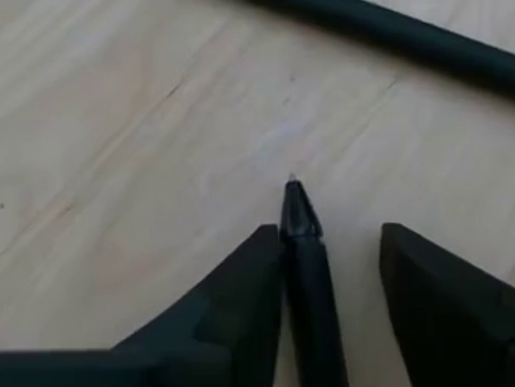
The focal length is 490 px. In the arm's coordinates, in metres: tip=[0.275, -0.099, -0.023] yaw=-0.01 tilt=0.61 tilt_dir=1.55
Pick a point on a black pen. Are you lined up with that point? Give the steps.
Black pen: pixel (305, 286)
Where the gripper would land, going straight down: (326, 240)
Error right in the image ≈ -0.006 m
Error up in the image ≈ -0.010 m
Image right, in the arm's axes = (cos(yaw), sin(yaw)) = (cos(-0.01), sin(-0.01)) = (1.000, -0.010)
Image up, in the arm's axes = (-sin(yaw), cos(yaw)) = (0.010, 1.000)
Move = error right * image right + error up * image up = -0.006 * (1.000, -0.010) + (-0.010) * (0.010, 1.000) = (-0.006, -0.010) m
New position = tip + move = (0.275, -0.099) + (-0.006, -0.010) = (0.269, -0.109) m
Length of the move = sqrt((-0.006)^2 + (-0.010)^2) = 0.012 m
Lined up (within 0.02 m)? 0.012 < 0.02, so yes
